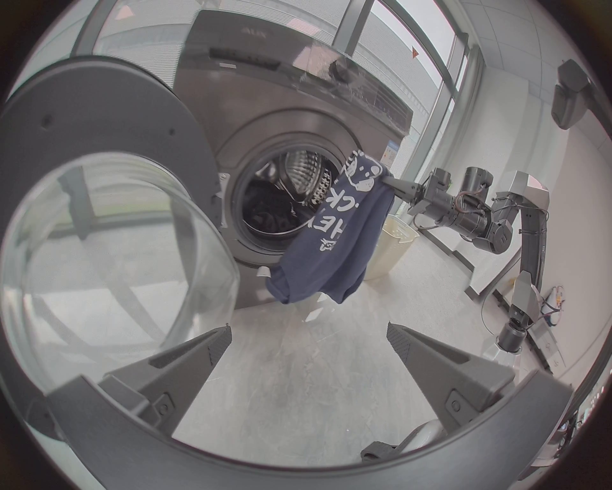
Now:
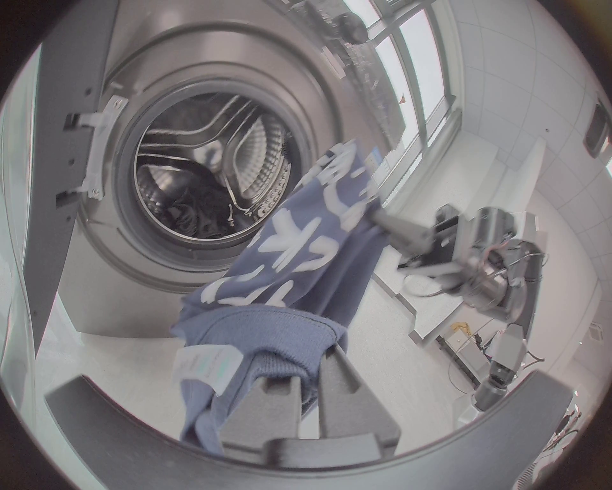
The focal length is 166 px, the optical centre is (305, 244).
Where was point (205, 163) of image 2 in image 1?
[265, 178]
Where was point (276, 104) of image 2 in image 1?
[313, 148]
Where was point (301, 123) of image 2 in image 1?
[331, 151]
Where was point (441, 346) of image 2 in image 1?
[500, 303]
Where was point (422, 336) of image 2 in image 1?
[477, 292]
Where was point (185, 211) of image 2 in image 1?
[266, 217]
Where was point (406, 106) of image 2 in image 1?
[421, 58]
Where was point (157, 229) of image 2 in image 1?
[256, 233]
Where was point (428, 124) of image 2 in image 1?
[450, 68]
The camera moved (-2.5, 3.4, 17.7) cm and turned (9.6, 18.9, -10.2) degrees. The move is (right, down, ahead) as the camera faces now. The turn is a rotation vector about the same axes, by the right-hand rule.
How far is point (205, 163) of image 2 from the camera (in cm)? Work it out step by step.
In image 1: (265, 178)
Lens distortion: too large to triangulate
Depth by eye: about 40.4 cm
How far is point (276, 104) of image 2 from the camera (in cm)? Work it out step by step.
In image 1: (313, 148)
Lens distortion: too large to triangulate
Depth by eye: about 18.5 cm
